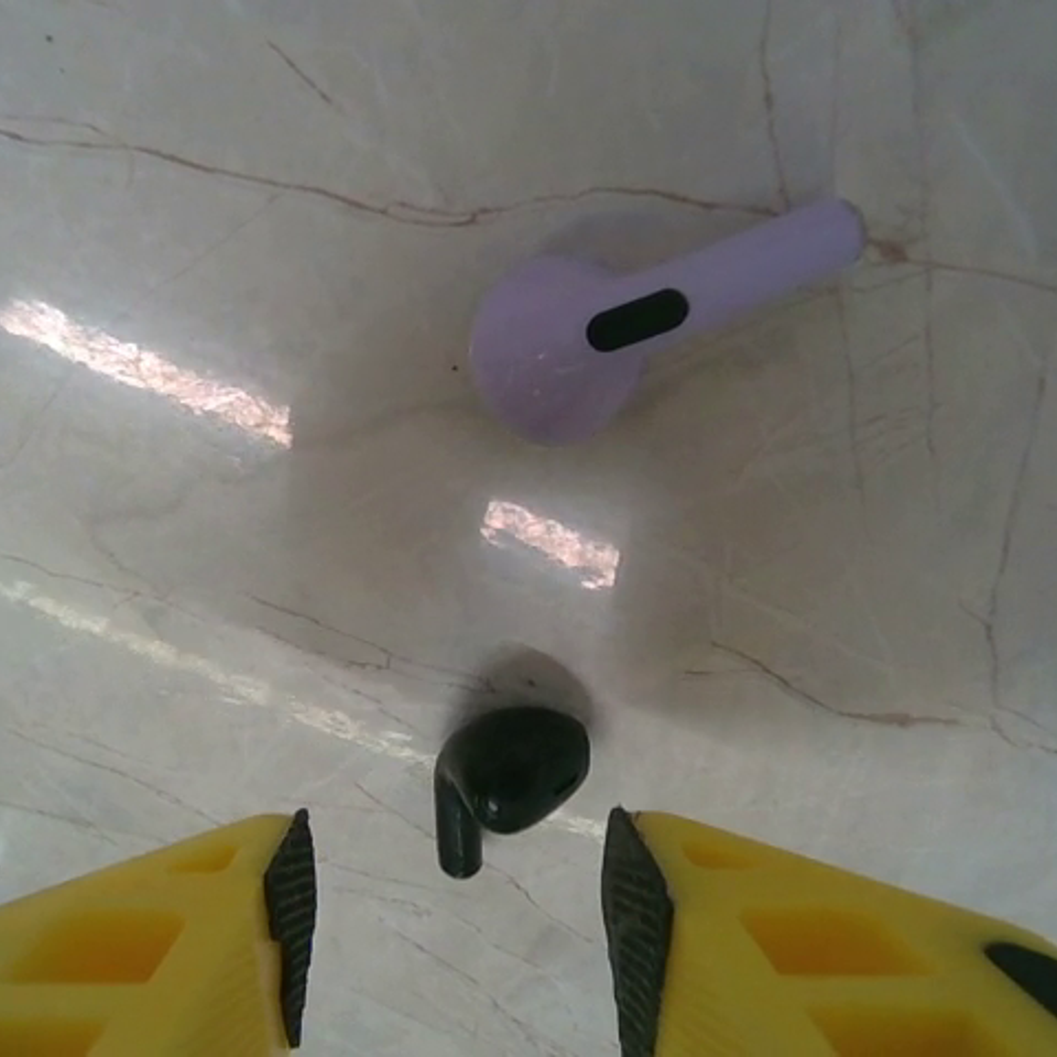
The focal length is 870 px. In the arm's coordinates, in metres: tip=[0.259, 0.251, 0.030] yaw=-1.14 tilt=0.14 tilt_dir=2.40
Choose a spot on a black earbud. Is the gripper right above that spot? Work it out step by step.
Black earbud: at (514, 774)
Spot straight below the gripper: (471, 762)
Gap right in the image ≈ 0.005 m
Gap up in the image ≈ 0.012 m
Image right, in the arm's axes = (cos(yaw), sin(yaw)) = (cos(-1.14), sin(-1.14)) = (0.418, -0.909)
Image up, in the arm's axes = (-sin(yaw), cos(yaw)) = (0.909, 0.418)
Move = gap right × image right + gap up × image up = 0.005 × (0.418, -0.909) + 0.012 × (0.909, 0.418) = (0.013, 0.000) m
Goal = tip + move = (0.259, 0.251) + (0.013, 0.000) = (0.272, 0.251) m
Length of the move = √(0.013² + 0.000²) = 0.013 m
Lined up (within 0.02 m)? 0.013 < 0.02, so yes
